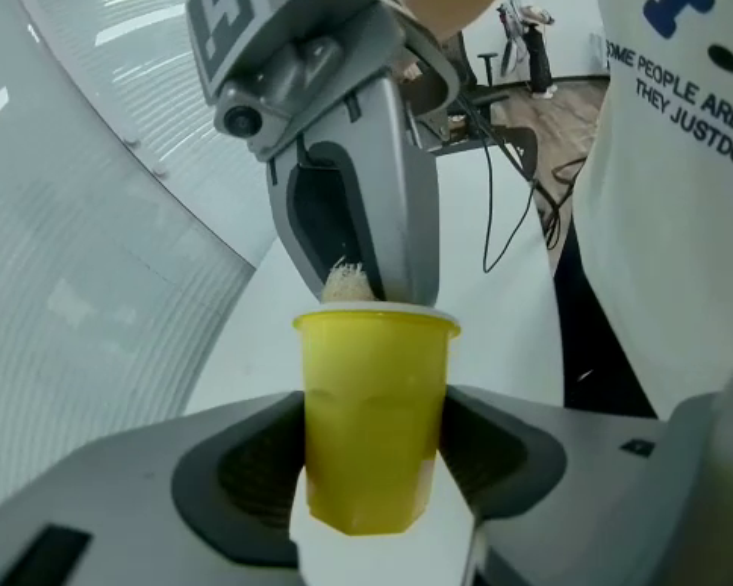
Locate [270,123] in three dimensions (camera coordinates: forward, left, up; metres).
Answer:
(0.083, 0.044, 0.076)

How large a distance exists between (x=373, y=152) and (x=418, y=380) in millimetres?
87

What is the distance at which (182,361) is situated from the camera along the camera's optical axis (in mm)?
421

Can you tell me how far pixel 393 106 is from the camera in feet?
0.194

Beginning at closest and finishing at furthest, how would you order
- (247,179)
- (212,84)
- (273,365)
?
(212,84), (273,365), (247,179)

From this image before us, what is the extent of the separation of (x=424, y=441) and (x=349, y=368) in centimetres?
4.8

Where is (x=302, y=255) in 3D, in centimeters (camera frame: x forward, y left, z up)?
(11.6, 3.4, 2.0)

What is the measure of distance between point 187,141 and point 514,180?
698 mm

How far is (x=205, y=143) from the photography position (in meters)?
0.423

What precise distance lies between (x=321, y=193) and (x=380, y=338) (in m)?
0.084

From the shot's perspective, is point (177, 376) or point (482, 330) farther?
point (177, 376)

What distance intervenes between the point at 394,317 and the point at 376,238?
3.0 centimetres

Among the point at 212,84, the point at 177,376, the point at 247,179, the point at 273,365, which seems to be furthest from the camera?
the point at 247,179

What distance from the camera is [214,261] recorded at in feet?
1.596

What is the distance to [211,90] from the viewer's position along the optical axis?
71 mm

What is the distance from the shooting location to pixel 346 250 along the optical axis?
0.123 m

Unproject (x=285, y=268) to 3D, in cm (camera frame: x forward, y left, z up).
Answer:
(47.1, 17.4, 5.1)

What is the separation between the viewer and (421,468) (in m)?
0.088

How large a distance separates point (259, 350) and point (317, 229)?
0.332 meters

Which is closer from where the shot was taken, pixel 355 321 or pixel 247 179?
pixel 355 321

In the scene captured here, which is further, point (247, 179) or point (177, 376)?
point (247, 179)

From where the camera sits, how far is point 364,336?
85 mm

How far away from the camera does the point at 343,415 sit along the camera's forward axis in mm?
85
